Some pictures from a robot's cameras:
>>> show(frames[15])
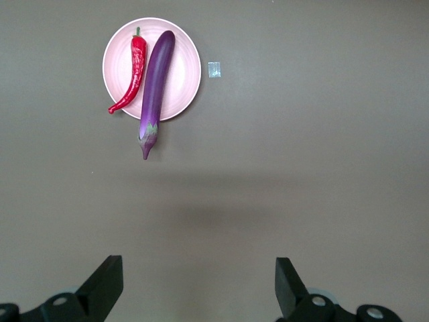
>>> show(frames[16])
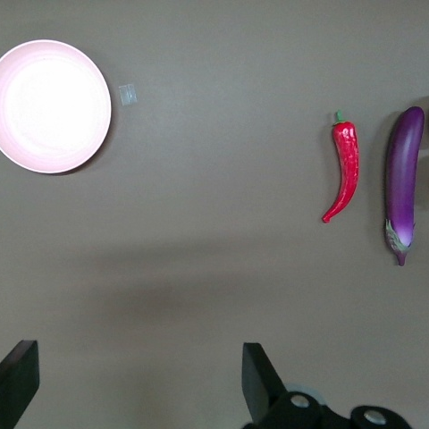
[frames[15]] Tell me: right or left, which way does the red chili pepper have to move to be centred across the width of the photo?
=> right
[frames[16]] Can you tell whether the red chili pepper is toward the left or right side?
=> right
